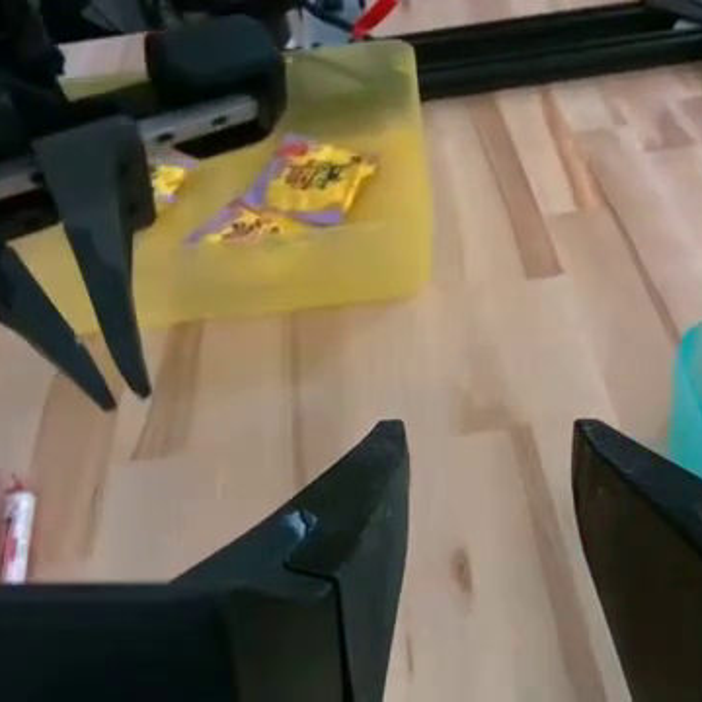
gripper-frame vertical shift to the yellow candy packet at pixel 312,178: up by 11mm
the yellow candy packet at pixel 312,178 lateral side relative to the gripper: left
fingertip advance needed to reach the yellow candy packet at pixel 312,178: 353mm
